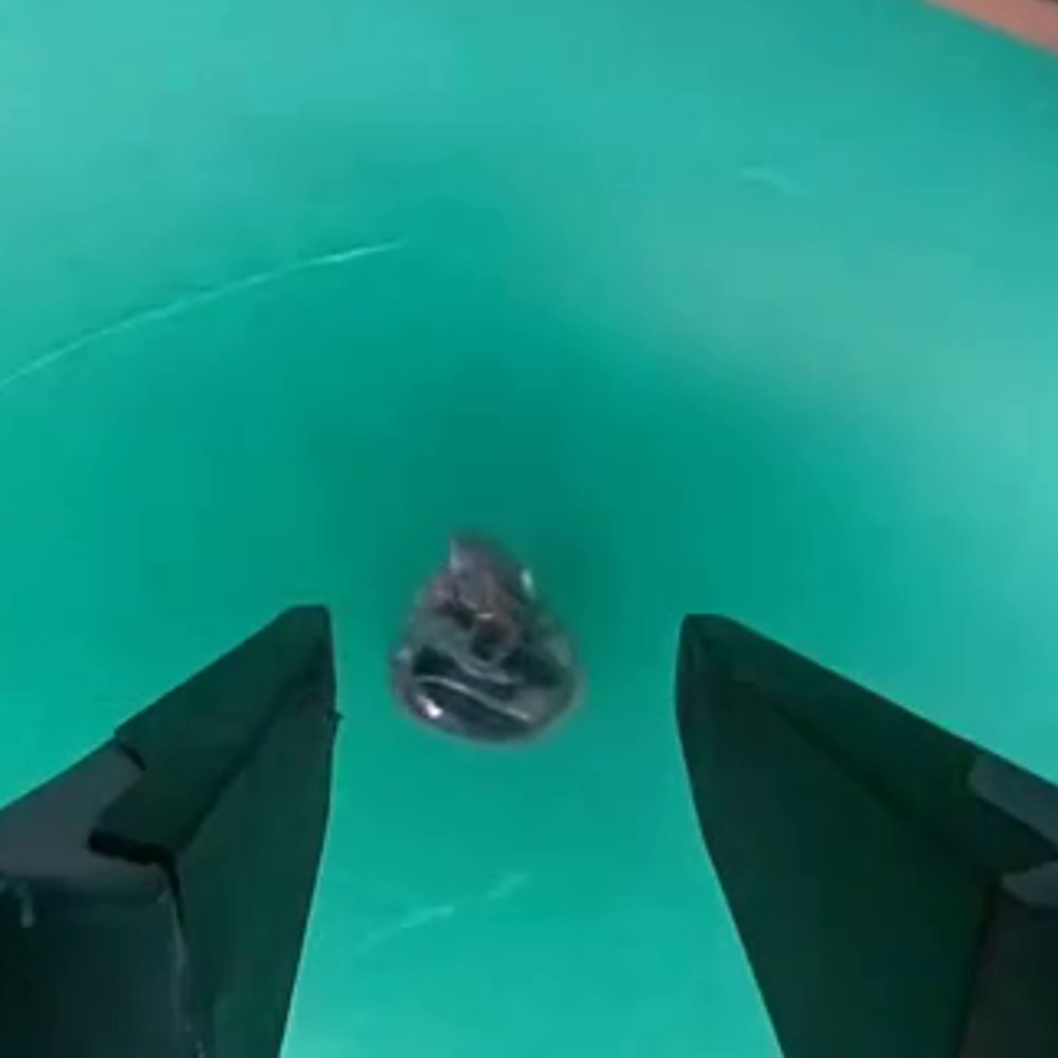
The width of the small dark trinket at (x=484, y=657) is 2.3 cm.
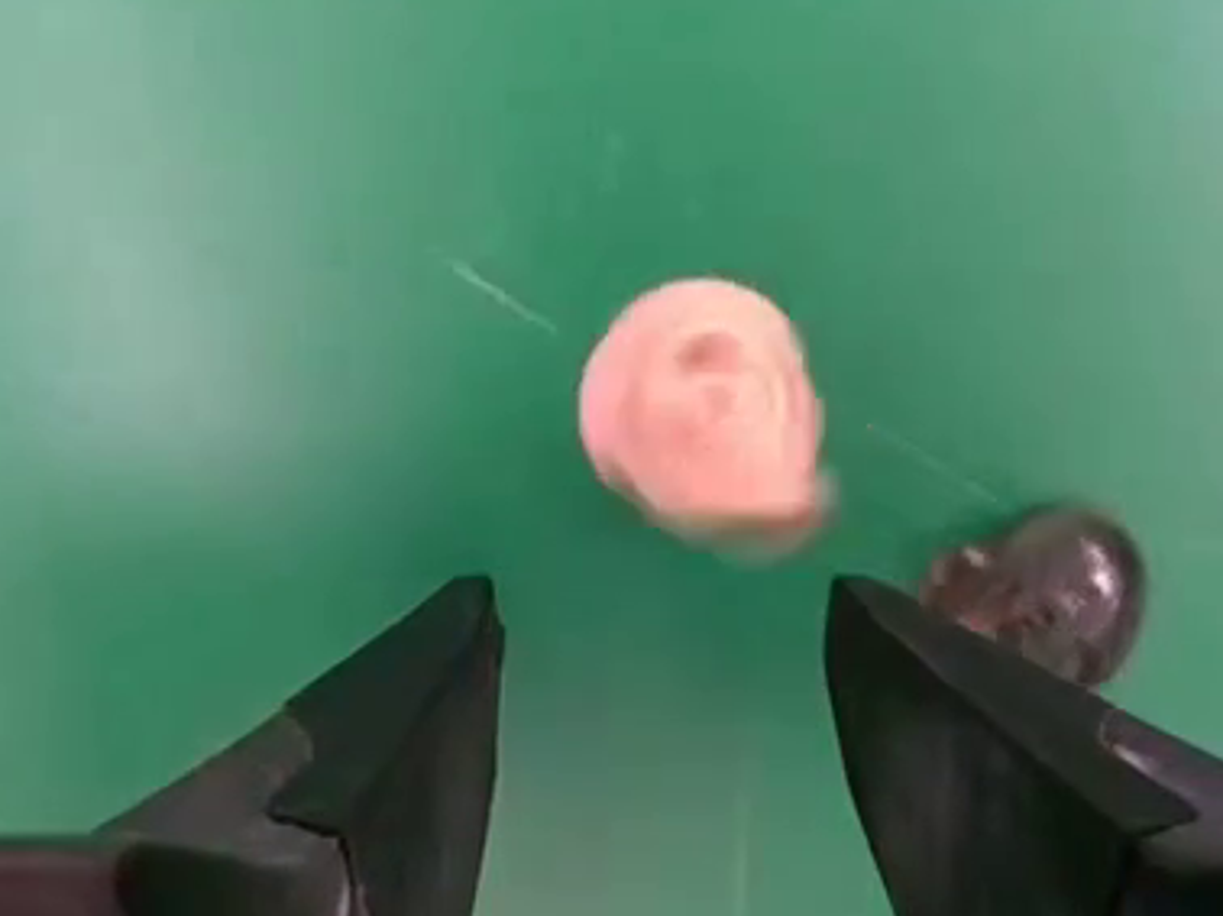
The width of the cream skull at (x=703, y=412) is 2.7 cm.
